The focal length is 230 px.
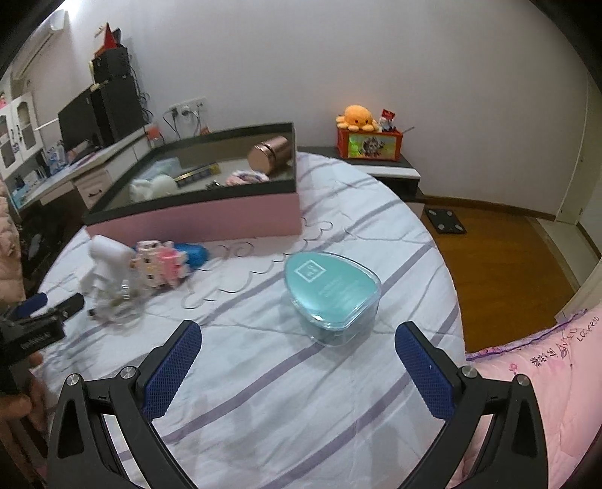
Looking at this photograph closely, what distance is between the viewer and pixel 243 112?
3.622 ft

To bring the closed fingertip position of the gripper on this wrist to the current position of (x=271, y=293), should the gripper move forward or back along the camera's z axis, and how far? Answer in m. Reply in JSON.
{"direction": "forward", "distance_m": 0.054}

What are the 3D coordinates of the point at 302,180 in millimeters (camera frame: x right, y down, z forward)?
(8, -104, 301)

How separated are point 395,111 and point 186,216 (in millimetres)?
1358

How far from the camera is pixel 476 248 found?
1161 mm

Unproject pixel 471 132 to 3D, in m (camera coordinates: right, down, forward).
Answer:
(1.168, -0.843, 1.050)

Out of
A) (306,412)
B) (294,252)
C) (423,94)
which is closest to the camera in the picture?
(306,412)

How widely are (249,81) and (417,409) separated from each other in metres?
1.396

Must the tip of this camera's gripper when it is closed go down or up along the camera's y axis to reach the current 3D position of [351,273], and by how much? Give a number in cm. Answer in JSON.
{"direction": "up", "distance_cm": 2.6}

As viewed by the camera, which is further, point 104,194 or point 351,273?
point 104,194

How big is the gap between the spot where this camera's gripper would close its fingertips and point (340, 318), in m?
0.025

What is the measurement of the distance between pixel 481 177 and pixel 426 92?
2.683 ft

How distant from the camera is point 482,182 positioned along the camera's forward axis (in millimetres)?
1303

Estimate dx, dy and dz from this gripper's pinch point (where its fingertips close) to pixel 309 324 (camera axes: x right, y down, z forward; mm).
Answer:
(8, 11, 31)

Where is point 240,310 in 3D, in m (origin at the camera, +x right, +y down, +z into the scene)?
(-0.043, 0.041, 0.172)

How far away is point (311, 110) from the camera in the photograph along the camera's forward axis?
109.8 centimetres

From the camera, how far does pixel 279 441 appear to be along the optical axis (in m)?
0.104

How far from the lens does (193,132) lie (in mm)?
1157

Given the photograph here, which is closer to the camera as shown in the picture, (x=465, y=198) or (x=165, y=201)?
(x=165, y=201)

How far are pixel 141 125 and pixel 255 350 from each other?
1.496 meters

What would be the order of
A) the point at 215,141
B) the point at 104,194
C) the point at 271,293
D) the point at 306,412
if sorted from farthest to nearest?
the point at 215,141 → the point at 104,194 → the point at 271,293 → the point at 306,412

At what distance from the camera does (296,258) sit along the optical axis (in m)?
0.171

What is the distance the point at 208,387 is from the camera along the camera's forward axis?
5.09 inches

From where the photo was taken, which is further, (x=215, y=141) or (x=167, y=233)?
(x=215, y=141)

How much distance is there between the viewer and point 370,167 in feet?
3.362

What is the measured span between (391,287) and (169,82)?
59.90 inches

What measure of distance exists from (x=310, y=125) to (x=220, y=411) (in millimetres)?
1353
